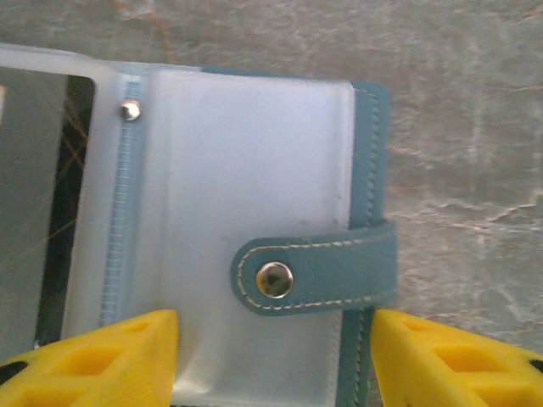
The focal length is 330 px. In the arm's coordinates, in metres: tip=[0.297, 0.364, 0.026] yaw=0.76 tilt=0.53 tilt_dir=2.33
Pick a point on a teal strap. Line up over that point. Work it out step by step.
Teal strap: pixel (322, 276)
Where the gripper would land: (276, 325)
Gap right in the picture ~ 0.012 m
Gap up in the picture ~ 0.015 m
Picture right, in the arm's axes = (cos(yaw), sin(yaw)) = (cos(0.76), sin(0.76)) = (0.725, 0.689)
Picture up, in the arm's axes = (-sin(yaw), cos(yaw)) = (-0.689, 0.725)
Move = gap right * picture right + gap up * picture up = 0.012 * (0.725, 0.689) + 0.015 * (-0.689, 0.725) = (-0.002, 0.019) m
Goal = tip + move = (0.297, 0.364) + (-0.002, 0.019) = (0.295, 0.383) m
Length of the move = sqrt((-0.002)**2 + 0.019**2) = 0.019 m
Lined up before moving (within 0.02 m)? 0.019 < 0.02, so yes
